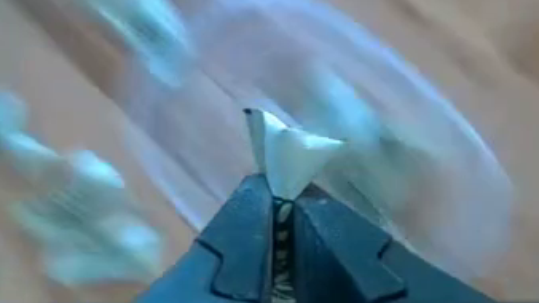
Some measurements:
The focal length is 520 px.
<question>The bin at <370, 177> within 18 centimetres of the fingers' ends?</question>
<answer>Yes</answer>
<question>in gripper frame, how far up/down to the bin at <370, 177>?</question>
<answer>Down: 4.8 centimetres</answer>
